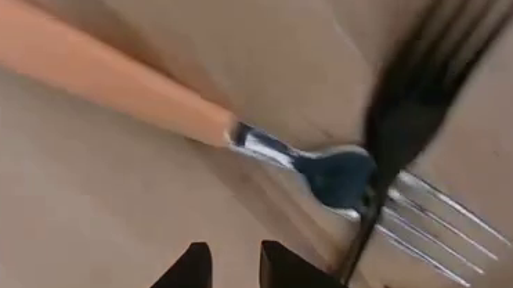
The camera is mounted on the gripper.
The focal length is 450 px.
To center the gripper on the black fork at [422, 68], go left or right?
right
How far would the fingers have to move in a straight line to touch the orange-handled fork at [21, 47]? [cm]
7.7 cm
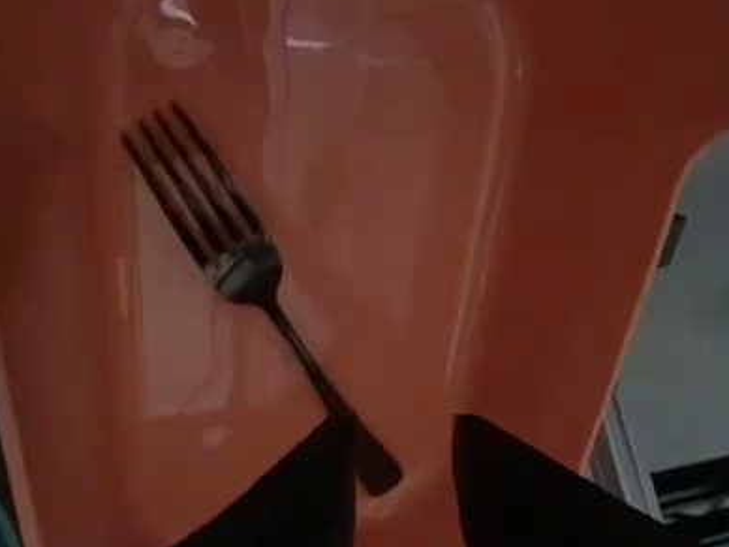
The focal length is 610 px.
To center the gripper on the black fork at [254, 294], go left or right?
left
